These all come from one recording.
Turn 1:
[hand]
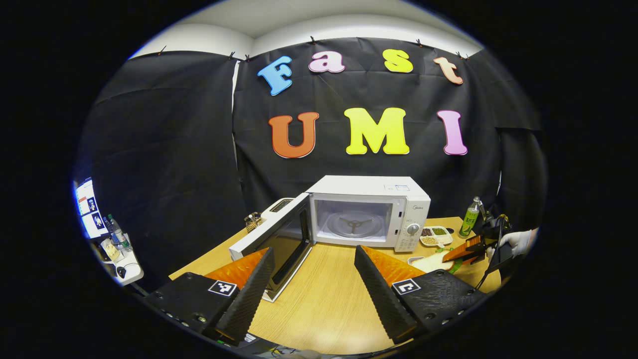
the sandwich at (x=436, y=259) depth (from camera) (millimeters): 300
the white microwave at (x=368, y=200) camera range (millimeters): 450
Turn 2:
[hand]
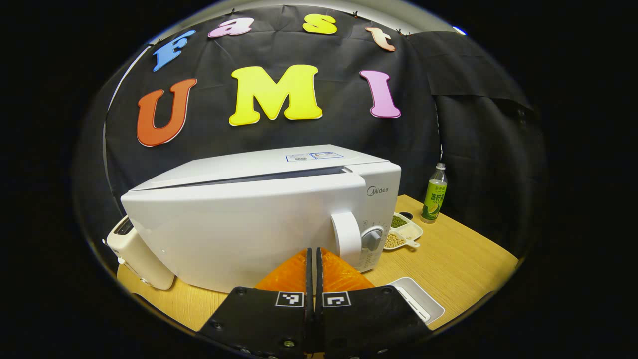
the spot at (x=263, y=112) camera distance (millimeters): 499
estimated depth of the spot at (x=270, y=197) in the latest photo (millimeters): 129
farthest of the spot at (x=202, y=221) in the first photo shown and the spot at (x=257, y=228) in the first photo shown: spot at (x=202, y=221) in the first photo shown
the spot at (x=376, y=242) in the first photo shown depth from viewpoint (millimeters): 496
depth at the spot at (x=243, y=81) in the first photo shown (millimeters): 821
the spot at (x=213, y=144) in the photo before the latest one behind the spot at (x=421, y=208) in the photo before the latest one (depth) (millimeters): 405
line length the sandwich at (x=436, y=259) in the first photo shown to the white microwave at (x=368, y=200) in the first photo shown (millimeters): 299
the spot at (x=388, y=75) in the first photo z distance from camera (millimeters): 655
